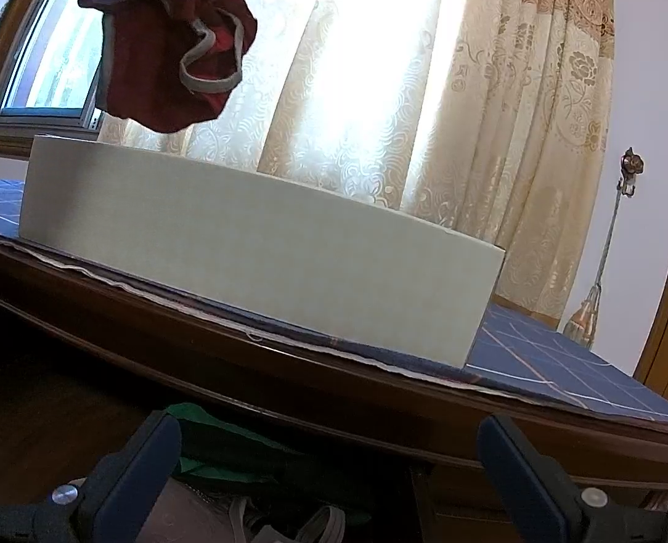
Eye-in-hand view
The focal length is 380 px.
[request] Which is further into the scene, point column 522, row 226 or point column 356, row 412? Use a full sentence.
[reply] From the camera's viewpoint, the farther of point column 522, row 226 and point column 356, row 412 is point column 522, row 226.
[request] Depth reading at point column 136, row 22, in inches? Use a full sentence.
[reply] The camera is separated from point column 136, row 22 by 7.9 inches.
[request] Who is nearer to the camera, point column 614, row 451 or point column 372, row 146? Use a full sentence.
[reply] The nearer to the camera, of point column 614, row 451 and point column 372, row 146, is point column 614, row 451.
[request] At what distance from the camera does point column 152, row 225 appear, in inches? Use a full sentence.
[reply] The camera sees point column 152, row 225 at a depth of 9.0 inches.
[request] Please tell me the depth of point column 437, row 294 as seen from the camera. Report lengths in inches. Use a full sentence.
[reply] The picture puts point column 437, row 294 at a depth of 9.0 inches.
